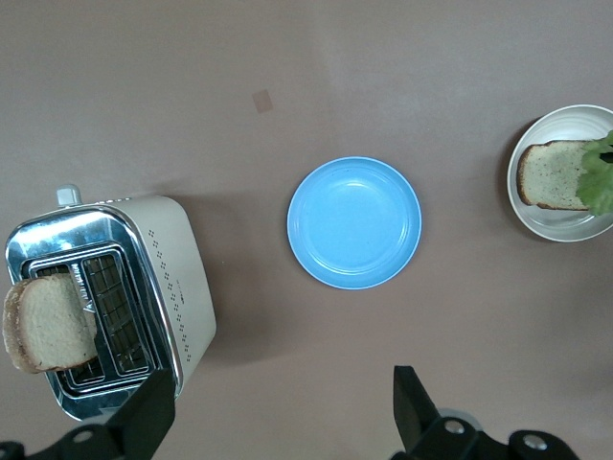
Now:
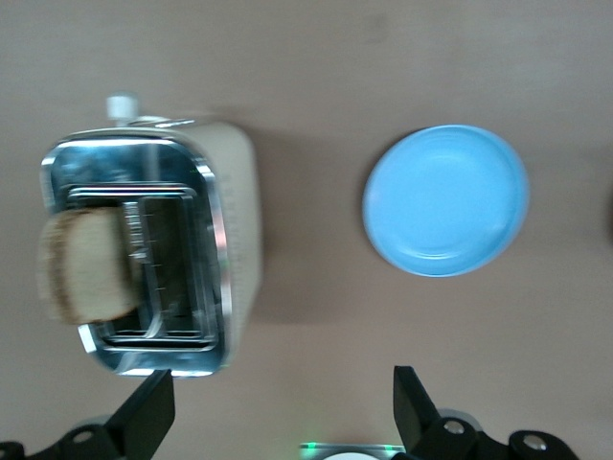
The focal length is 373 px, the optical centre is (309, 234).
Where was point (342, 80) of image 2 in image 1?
[248, 144]
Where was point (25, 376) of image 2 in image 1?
out of view
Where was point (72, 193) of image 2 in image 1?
[29, 267]
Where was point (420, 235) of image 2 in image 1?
[345, 254]
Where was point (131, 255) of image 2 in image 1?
[84, 310]
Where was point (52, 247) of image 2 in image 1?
[10, 308]
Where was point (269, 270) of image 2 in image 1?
[225, 314]
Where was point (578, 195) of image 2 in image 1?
[468, 193]
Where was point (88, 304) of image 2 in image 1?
[47, 353]
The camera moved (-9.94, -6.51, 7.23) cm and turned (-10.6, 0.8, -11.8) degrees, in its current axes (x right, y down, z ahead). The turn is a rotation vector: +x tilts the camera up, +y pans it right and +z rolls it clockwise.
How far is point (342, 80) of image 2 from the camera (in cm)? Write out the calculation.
In image 1: (248, 144)
Lens distortion: small
With the camera's turn undone = (248, 144) rotated by (10.6, -0.8, 11.8) degrees = (267, 55)
Shift in x = 267 - 342 = -75 px
Pixels from centre = 267 - 309 = -42 px
Depth = (focal length * move right - pixels from centre * move ahead) / shift = (373 * (-9.94) - (-42) * 7.23) / (-75) = (-3707.62 - (-303.66)) / (-75) = -3403.96 / (-75) = 45.4 cm
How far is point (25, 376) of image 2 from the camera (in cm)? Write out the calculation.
In image 1: out of view, so can't triangulate
Depth ~ 61.9 cm
